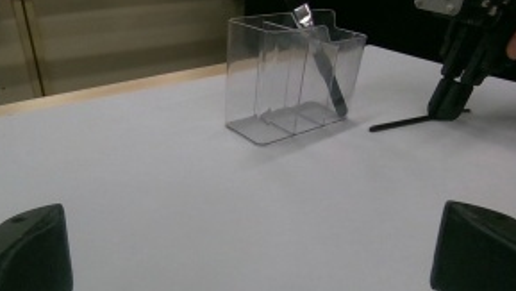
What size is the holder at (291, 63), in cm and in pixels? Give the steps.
Real size ≈ 11.3 cm
Opposite edges: (295, 20), (295, 134)
Apparent size = 134 − 20 = 114 px
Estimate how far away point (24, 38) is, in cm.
129.9
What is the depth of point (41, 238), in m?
0.077
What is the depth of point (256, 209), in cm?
27.5
